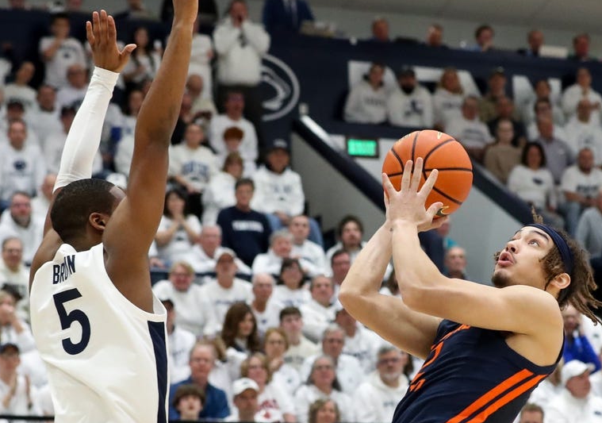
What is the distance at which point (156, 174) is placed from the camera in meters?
4.30

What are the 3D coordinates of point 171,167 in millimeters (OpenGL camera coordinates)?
(-1442, 495, -15078)

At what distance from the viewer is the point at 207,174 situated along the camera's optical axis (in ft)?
50.1

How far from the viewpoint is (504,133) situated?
17.7 metres

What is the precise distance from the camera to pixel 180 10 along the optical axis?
14.7ft

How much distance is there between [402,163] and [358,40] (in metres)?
13.7

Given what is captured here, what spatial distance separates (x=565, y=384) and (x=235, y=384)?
3.06 meters

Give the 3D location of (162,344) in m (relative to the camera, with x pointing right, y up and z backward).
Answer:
(-0.46, -0.44, -4.50)

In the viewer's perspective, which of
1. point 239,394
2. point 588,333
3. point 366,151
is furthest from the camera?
point 366,151

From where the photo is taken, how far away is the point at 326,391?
11.2m

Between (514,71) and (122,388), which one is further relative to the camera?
(514,71)

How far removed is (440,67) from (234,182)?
5118 millimetres

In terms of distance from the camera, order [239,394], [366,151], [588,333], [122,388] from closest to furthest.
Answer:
[122,388] → [239,394] → [588,333] → [366,151]

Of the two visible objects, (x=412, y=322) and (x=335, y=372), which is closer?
(x=412, y=322)

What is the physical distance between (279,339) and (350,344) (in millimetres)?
868

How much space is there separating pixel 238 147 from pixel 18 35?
3237 mm

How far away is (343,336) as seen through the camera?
11901mm

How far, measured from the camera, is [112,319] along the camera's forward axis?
4414mm

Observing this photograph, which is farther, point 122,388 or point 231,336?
point 231,336

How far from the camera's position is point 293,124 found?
709 inches

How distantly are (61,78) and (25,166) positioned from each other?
2239 millimetres

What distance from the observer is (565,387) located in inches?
466

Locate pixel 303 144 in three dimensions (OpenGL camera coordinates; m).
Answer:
(0.03, 0.87, -17.62)
